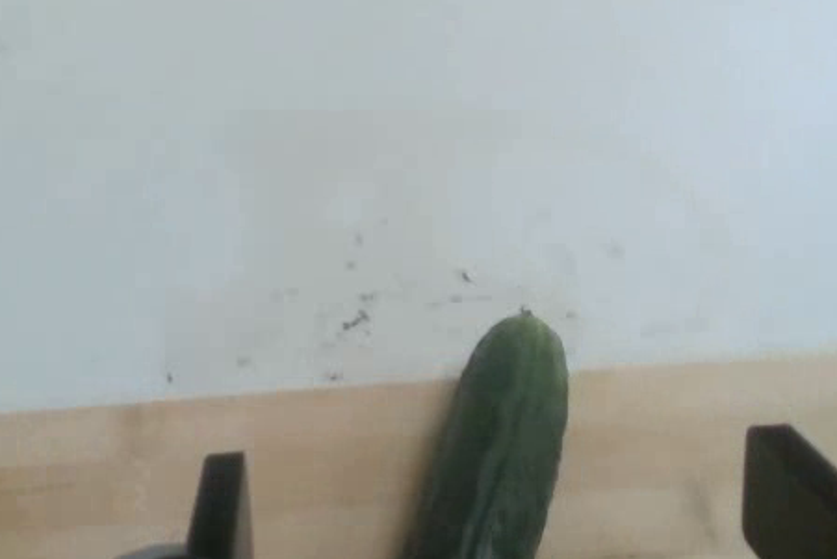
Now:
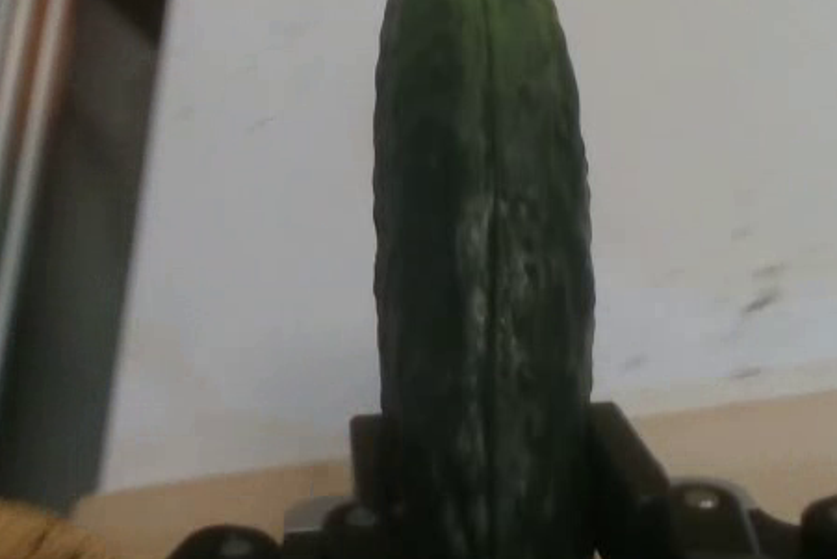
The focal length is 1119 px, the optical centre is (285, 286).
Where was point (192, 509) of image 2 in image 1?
out of view
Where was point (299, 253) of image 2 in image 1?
out of view
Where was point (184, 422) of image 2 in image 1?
out of view
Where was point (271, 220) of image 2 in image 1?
out of view
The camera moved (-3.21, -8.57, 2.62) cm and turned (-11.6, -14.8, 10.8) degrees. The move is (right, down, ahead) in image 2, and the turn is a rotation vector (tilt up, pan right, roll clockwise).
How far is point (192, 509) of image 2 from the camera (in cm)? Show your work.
Same point in image 1: out of view, so can't triangulate
Depth ≈ 41.4 cm
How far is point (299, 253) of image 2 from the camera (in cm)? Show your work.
Same point in image 1: out of view, so can't triangulate
Depth ≈ 45.9 cm
